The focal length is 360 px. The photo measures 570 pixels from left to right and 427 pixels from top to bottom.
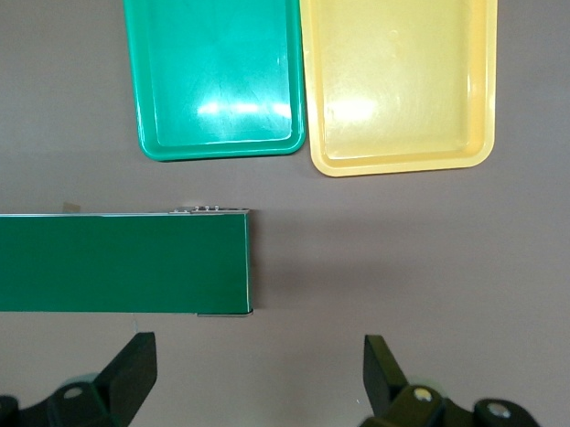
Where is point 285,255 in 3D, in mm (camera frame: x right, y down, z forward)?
(0, 68, 575)

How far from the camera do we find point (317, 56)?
518mm

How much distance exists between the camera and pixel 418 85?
52.2 cm

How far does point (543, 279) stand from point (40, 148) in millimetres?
835

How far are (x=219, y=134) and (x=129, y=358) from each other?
463 millimetres

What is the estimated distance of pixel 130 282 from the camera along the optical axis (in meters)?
0.523

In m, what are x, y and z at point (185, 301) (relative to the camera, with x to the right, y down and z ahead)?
(-0.148, 0.130, 0.524)

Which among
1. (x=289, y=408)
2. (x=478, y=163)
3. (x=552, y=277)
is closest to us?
(x=478, y=163)

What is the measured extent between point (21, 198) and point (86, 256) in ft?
0.604

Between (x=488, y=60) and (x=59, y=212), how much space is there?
0.699 m

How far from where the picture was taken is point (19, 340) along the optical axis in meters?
0.630

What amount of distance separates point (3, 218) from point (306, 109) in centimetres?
47.9

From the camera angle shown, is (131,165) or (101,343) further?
(101,343)

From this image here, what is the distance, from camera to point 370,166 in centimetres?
52.6

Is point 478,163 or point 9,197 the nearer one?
point 478,163

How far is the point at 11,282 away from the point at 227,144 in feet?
1.277

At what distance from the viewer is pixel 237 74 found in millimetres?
535

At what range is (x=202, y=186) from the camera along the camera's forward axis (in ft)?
1.857

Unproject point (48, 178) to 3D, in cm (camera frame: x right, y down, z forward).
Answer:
(-39.0, -5.7, 58.0)

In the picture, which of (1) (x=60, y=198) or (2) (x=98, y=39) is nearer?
(2) (x=98, y=39)

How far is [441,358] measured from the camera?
1.928ft

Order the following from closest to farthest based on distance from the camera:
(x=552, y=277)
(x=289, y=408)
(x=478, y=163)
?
(x=478, y=163), (x=552, y=277), (x=289, y=408)

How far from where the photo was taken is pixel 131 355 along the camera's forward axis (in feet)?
0.421
